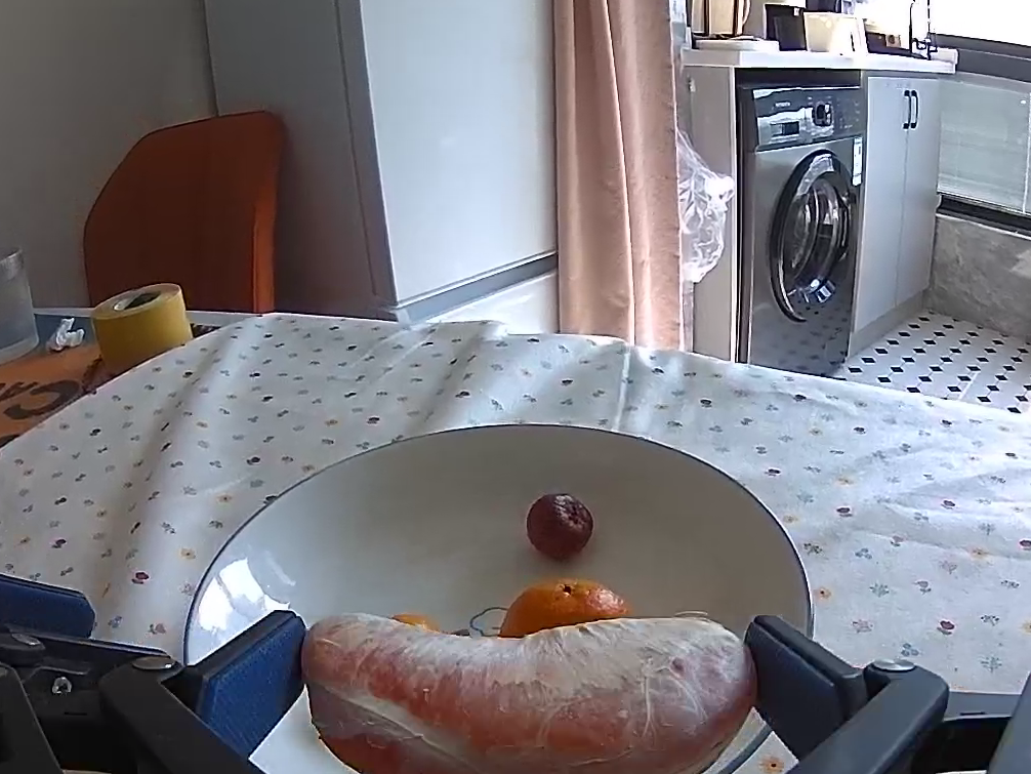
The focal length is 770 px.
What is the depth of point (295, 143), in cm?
107.8
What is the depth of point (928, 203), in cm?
224.9
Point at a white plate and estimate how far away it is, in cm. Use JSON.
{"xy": [405, 527], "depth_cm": 31.1}
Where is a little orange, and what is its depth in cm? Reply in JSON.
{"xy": [565, 601], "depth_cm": 23.0}
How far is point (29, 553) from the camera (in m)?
0.33
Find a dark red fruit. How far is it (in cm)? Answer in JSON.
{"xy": [559, 522], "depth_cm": 29.2}
